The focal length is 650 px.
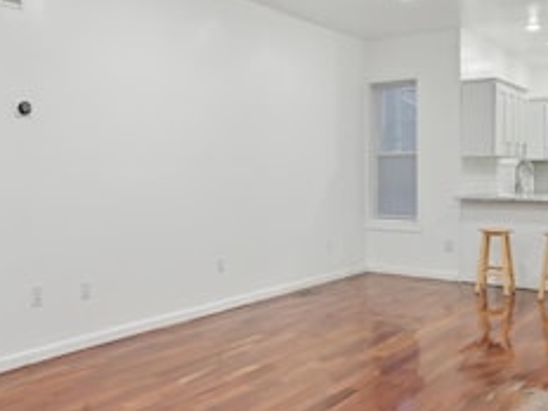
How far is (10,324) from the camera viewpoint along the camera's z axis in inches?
158

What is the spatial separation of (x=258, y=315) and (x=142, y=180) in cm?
165

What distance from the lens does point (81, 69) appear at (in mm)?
4499

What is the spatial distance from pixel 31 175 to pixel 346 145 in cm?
473

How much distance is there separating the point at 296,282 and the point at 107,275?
2.80m

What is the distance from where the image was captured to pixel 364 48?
8558 mm

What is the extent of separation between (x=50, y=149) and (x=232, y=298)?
2.51 m

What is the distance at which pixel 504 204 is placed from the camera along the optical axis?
772 centimetres

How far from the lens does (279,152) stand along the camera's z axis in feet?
22.6

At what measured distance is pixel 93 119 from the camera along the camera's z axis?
182 inches

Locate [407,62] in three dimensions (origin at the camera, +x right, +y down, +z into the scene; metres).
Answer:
(1.51, -1.74, 8.32)

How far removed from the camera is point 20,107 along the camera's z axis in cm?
404

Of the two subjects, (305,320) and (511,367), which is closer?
(511,367)

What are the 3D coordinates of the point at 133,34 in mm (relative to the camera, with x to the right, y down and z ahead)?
(-1123, -1354, 4981)

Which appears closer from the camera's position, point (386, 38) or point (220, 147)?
point (220, 147)

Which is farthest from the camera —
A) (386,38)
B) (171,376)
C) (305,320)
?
(386,38)

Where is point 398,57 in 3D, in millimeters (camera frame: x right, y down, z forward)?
(1417, -1819, 8386)

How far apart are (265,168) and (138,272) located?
207 centimetres

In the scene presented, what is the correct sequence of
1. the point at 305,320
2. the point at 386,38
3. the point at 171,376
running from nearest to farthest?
the point at 171,376
the point at 305,320
the point at 386,38

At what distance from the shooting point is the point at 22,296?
4.09m

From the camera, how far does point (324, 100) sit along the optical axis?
7698mm

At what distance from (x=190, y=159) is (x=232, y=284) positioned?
4.30 ft

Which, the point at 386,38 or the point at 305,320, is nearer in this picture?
the point at 305,320
